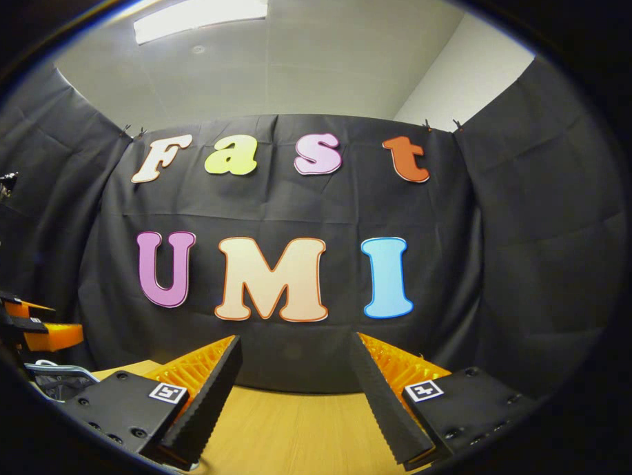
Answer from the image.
Could you work out the distance between the spot at 302,297 and the spot at 421,275 in inches?
Answer: 16
The spot at 156,229 to the spot at 144,366, how far in inches?
Answer: 24
Compute the norm of the vector from the spot at 176,201 to the spot at 490,239. Give it in inches.
Answer: 49
Tell me the distance between the camera and the spot at 144,366. Give it in inches.
Answer: 20
Depth estimate for the spot at 176,201, please. Give it in inches.
Answer: 28
How much distance separates the camera from the spot at 156,229 in inches?
Answer: 26
What's the camera's distance to the spot at 302,297 in inches?
Answer: 26
Camera distance of the spot at 419,325 in inches?
Answer: 25
